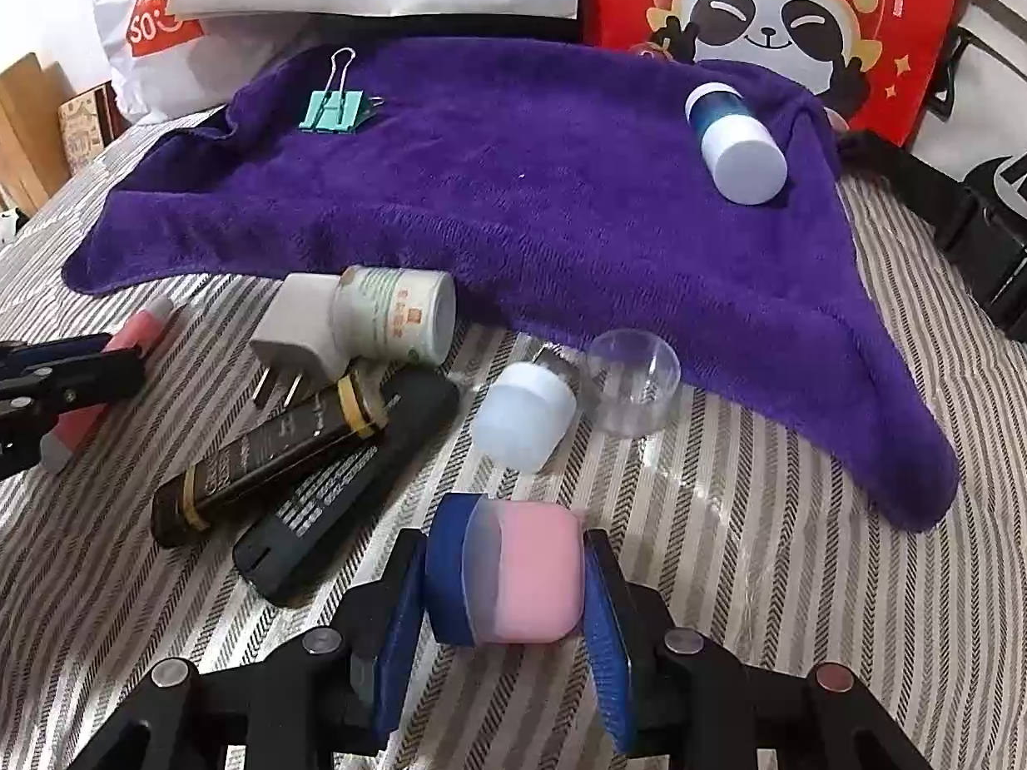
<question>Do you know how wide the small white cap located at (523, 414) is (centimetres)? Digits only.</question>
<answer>2.3</answer>
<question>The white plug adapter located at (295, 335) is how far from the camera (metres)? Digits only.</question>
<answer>0.141</answer>
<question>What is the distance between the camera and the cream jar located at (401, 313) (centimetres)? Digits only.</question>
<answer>14.2</answer>
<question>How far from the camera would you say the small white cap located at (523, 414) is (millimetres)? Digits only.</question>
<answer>131</answer>
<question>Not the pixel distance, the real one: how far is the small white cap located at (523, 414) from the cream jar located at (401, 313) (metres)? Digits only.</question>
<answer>0.046</answer>
